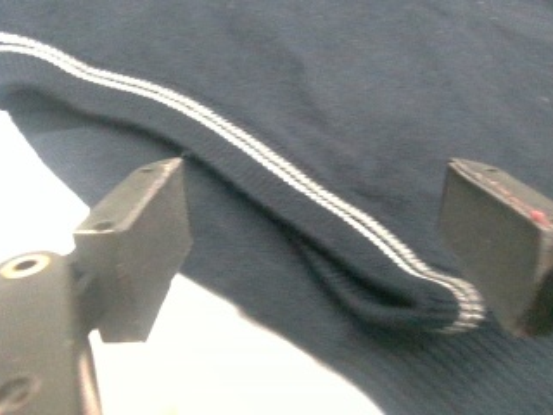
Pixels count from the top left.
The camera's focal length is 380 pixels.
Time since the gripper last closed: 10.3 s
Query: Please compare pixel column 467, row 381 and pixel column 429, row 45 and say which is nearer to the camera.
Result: pixel column 467, row 381
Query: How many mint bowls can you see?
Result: None
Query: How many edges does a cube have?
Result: Twelve edges
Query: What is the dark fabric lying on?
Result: A white surface
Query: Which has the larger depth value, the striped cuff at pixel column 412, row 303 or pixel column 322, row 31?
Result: pixel column 322, row 31
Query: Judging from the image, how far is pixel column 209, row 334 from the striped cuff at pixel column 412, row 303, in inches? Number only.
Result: 2.6
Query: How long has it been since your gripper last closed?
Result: 10.3 s
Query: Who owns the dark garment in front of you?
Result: I can't tell from the photo
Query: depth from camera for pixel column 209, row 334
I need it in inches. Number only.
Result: 5.0
